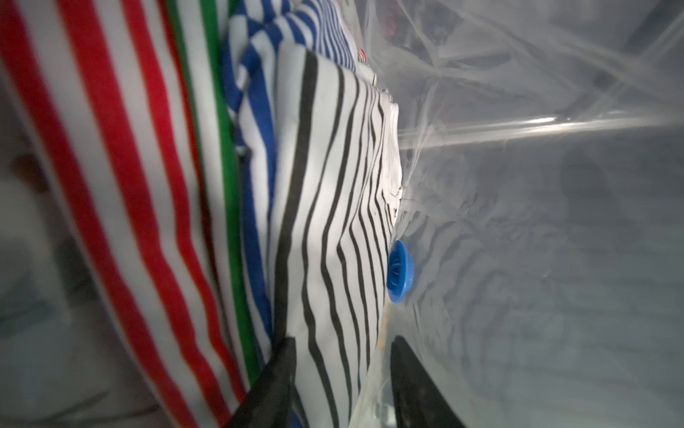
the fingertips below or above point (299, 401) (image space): above
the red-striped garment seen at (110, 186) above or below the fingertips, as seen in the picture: above
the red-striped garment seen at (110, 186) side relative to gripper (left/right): left
